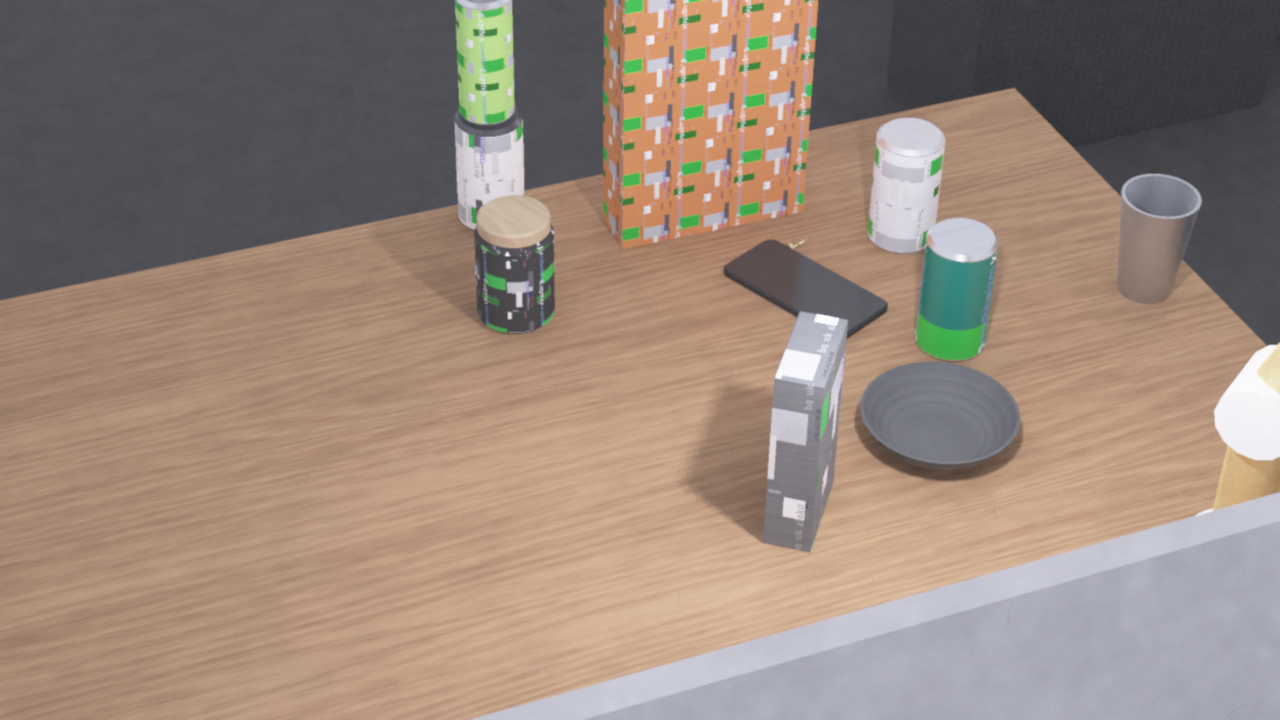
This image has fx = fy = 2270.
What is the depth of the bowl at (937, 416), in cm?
201.0
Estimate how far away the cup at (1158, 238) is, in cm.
216.4
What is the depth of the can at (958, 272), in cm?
212.6
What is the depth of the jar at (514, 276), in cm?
212.2
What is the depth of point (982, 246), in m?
2.042
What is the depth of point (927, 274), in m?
2.065
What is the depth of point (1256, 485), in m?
1.805
